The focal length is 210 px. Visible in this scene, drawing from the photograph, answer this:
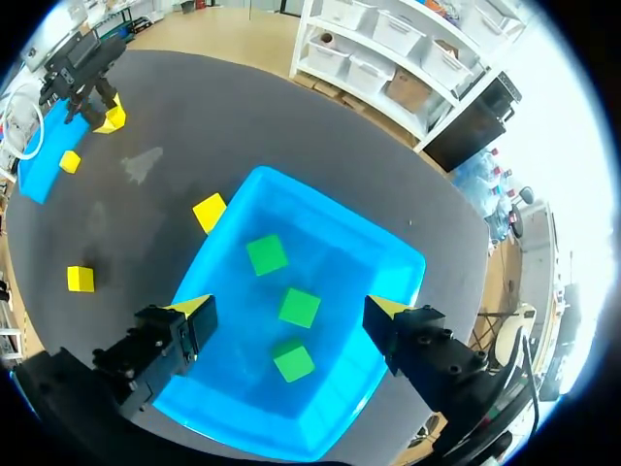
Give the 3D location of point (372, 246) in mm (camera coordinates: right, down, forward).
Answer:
(63, 16, 168)

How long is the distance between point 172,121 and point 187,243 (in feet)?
0.62

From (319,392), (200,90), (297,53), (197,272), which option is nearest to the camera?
(197,272)

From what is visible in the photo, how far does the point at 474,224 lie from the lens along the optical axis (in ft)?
0.90

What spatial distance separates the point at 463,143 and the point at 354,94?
84.0 centimetres

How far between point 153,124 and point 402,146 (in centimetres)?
39.2

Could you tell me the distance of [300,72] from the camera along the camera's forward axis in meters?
1.22

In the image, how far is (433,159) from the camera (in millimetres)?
1274

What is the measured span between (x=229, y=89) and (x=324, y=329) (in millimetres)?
358

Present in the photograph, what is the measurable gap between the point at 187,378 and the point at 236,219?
0.18 meters

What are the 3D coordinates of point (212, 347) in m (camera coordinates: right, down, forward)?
(-0.086, 0.120, 0.166)

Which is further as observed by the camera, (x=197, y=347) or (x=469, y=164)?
(x=469, y=164)

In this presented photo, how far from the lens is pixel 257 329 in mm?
178

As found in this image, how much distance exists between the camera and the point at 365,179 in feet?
0.82

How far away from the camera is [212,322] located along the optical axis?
95mm

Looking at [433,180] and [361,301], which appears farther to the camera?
[433,180]

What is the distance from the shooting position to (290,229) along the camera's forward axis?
0.684 ft

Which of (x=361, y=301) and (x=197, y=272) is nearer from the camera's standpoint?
(x=197, y=272)

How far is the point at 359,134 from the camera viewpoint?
27.1 cm

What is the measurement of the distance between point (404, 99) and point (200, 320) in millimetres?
1577

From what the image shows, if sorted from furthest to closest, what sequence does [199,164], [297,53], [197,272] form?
1. [297,53]
2. [199,164]
3. [197,272]

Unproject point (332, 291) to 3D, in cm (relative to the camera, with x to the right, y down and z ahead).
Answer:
(3.4, 6.5, 19.8)

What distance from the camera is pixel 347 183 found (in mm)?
243
